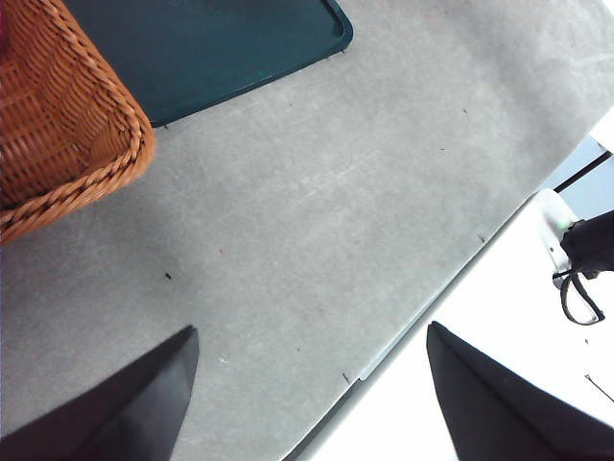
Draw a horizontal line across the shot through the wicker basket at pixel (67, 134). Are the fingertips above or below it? below
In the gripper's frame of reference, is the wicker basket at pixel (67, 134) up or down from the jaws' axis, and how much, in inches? up: 1.1 in
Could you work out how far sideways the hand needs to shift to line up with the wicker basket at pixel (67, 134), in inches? left: 6.8 in
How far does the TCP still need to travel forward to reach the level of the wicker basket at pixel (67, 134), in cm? 20.6 cm
